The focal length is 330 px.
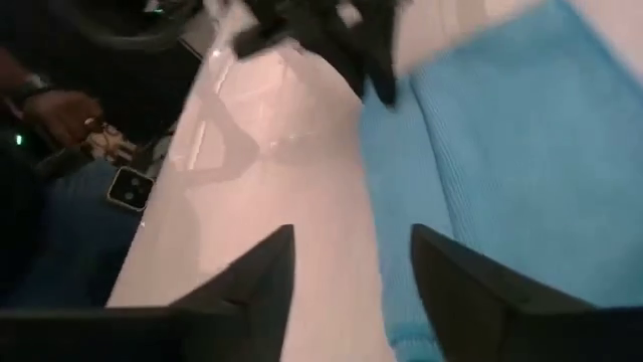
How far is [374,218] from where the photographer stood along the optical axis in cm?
22.3

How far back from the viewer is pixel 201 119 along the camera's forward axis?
1.384ft

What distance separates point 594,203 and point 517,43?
0.120 metres

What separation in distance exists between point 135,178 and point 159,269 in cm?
12.7

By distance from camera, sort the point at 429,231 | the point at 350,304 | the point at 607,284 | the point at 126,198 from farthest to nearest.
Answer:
1. the point at 126,198
2. the point at 350,304
3. the point at 607,284
4. the point at 429,231

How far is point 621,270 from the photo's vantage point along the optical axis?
150 millimetres

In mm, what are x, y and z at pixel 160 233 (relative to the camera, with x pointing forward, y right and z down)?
(352, -174, 55)

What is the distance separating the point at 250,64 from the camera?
416 millimetres

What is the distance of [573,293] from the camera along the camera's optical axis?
15.5cm

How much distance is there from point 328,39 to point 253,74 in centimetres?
19.8

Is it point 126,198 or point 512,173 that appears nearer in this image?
point 512,173

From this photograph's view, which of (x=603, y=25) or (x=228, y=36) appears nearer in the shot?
(x=603, y=25)

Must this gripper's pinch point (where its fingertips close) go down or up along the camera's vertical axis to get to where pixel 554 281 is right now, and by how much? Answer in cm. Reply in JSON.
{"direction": "down", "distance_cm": 3.0}

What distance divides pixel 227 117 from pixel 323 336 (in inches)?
10.93

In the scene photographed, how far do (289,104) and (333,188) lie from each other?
0.123 meters

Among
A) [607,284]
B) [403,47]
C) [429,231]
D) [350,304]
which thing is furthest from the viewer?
[403,47]

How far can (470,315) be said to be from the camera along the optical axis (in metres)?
0.068

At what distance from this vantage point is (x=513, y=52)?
222mm

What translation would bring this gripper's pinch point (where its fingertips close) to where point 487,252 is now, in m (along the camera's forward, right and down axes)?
(0.071, 0.082, 0.020)

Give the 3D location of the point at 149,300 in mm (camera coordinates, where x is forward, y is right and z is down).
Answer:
(313, -166, 113)

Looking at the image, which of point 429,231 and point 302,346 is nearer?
point 429,231

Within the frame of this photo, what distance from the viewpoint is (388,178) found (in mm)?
232

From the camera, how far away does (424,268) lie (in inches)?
3.54

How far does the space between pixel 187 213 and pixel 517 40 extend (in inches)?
12.93

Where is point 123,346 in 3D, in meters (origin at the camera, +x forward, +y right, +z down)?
(0.036, -0.022, 0.018)

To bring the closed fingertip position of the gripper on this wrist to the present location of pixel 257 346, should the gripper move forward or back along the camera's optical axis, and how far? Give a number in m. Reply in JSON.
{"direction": "back", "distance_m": 0.045}

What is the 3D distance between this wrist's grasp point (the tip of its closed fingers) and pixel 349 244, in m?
0.121
